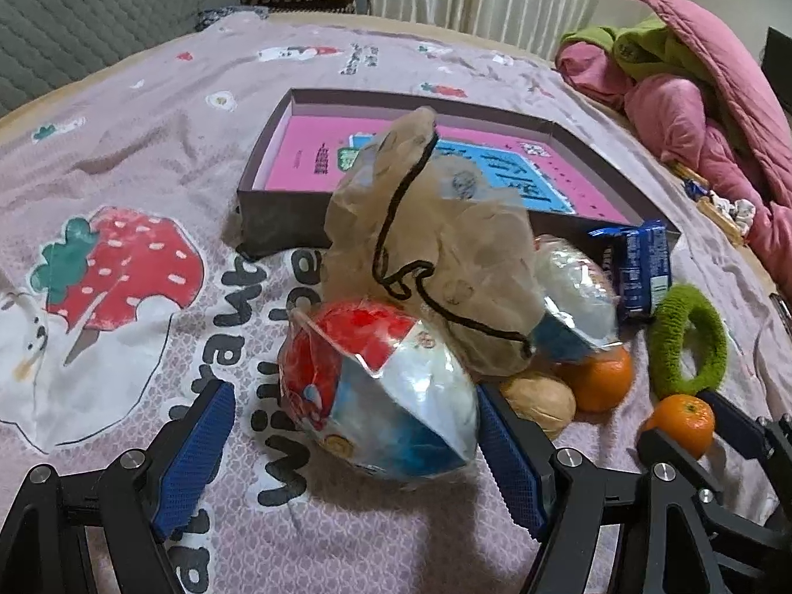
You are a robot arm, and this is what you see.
<question>How much jaw opening does the foil-wrapped egg toy require?
A: 5.7 centimeters
B: 9.3 centimeters</question>
<answer>A</answer>
<question>Please give distance of the foil-wrapped egg toy near (378, 396) from the tan drawstring bag near (436, 239).
A: 7.1 centimeters
B: 4.9 centimeters
C: 3.3 centimeters
D: 2.3 centimeters</question>
<answer>B</answer>
